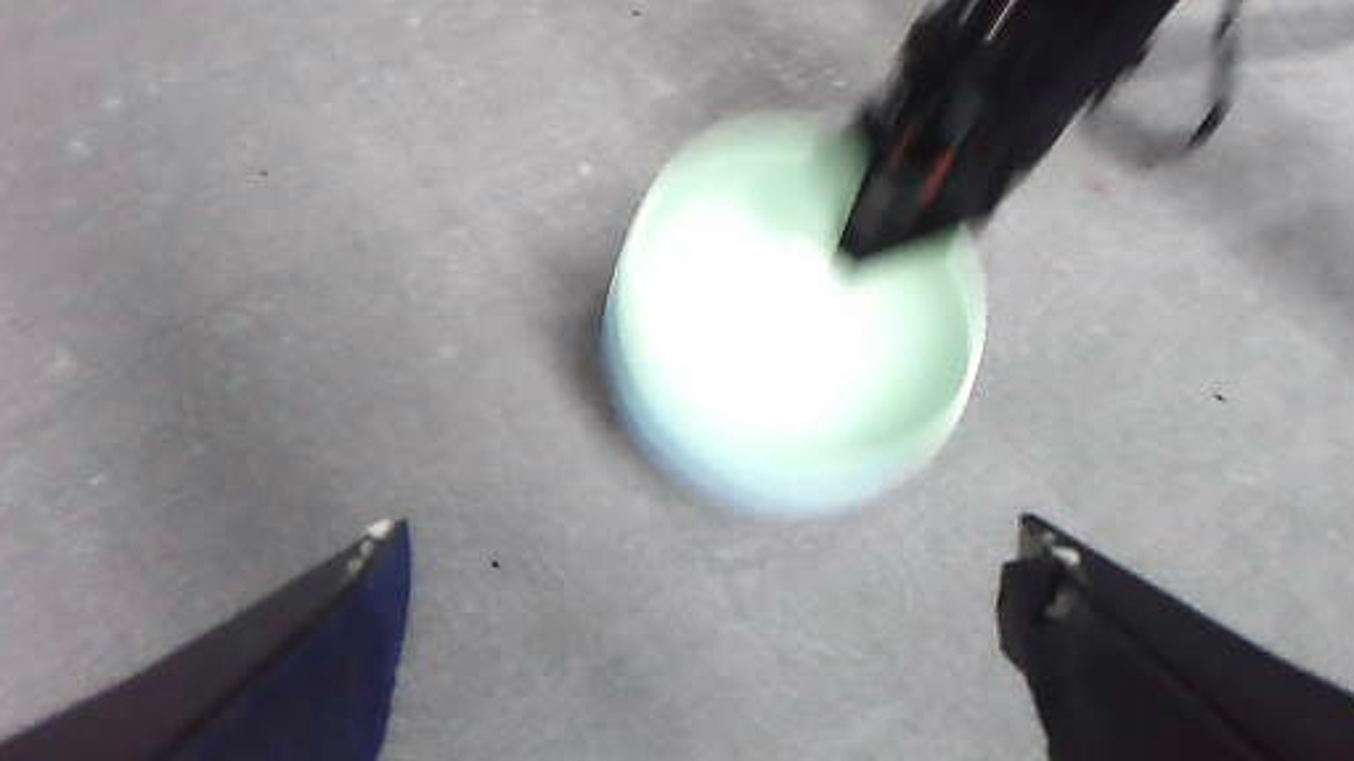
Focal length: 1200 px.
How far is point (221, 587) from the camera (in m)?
0.473
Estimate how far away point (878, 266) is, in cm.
45.1
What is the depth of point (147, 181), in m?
0.587
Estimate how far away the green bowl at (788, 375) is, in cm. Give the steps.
Physical span ≈ 13.8 cm
Opposite edges: (623, 253), (968, 390)
Span in pixels = √((968 − 623)² + (390 − 253)²) = 371 px
Distance from the camera = focal length × physical span / span in pixels = 1200 × 13.8 / 371 = 44.6 cm
